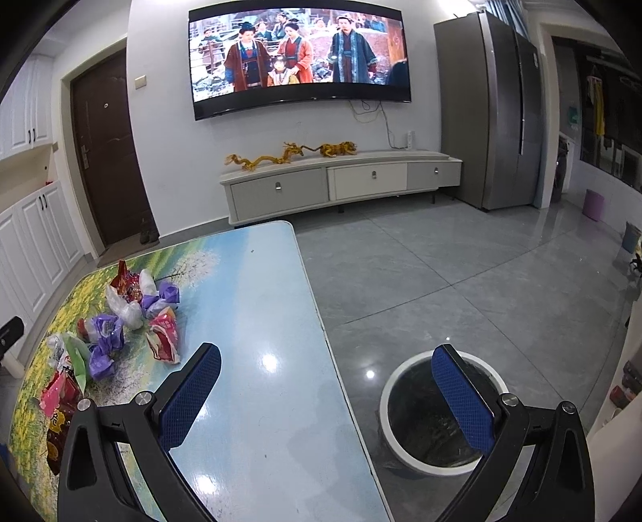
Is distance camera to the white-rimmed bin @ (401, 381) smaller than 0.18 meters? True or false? False.
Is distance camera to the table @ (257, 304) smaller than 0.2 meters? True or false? False.
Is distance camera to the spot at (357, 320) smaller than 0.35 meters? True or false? False.
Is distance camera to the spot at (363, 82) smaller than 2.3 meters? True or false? True.
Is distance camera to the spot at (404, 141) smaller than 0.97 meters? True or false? False.
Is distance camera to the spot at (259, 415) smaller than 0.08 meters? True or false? False.
